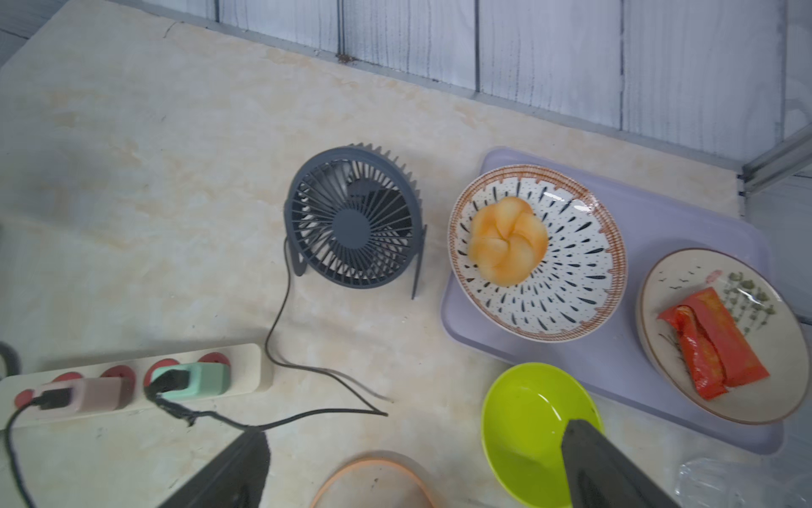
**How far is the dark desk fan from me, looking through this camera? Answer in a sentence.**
The range from the camera to the dark desk fan is 0.263 metres.

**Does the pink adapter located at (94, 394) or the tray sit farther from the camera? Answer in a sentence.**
Given the pink adapter located at (94, 394) and the tray, the farther one from the lens is the tray.

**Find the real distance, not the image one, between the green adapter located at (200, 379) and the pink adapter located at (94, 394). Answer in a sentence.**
A straight line from the green adapter located at (200, 379) to the pink adapter located at (94, 394) would be 0.087 metres long.

